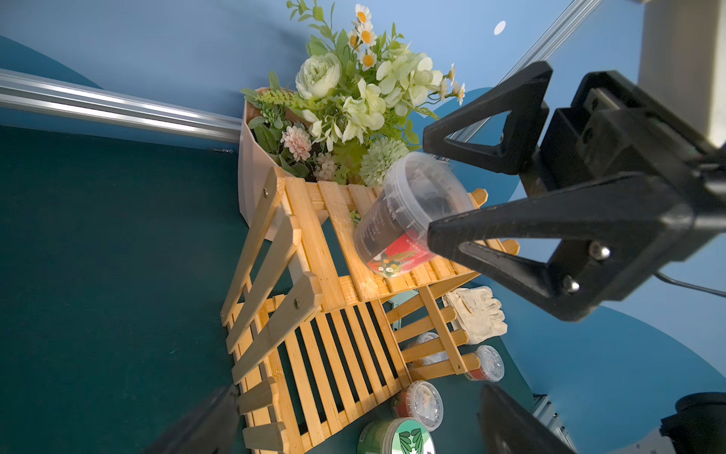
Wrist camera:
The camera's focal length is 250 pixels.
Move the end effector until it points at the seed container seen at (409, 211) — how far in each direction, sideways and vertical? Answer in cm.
right: 2.8 centimetres, up: 4.1 centimetres
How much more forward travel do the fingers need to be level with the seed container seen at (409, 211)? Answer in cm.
7.0 centimetres
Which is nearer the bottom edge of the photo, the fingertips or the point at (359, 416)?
the point at (359, 416)
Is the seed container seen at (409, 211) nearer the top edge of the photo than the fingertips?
yes
